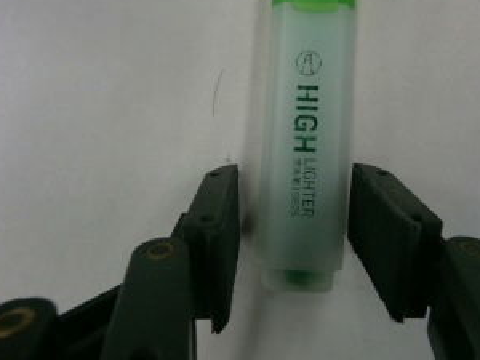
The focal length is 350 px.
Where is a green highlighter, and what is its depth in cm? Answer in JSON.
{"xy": [306, 156], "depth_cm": 9.5}
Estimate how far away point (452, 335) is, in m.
0.06
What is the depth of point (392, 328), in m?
0.11
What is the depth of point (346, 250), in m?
0.11
